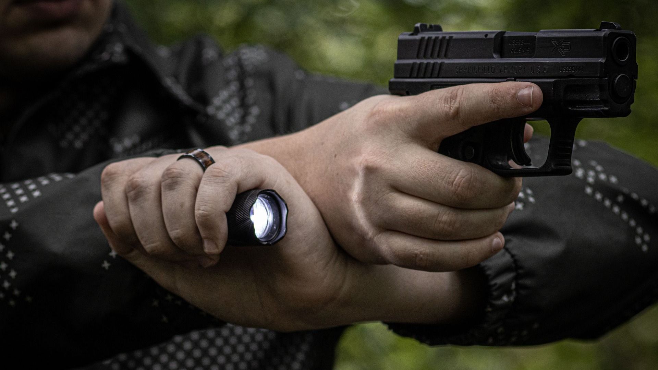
Q: How about the flashlight at (256, 218), does it exceed 8cm across?
A: no
Q: What length does the flashlight lens have (centimetres)?
A: It comes to about 2.7cm.
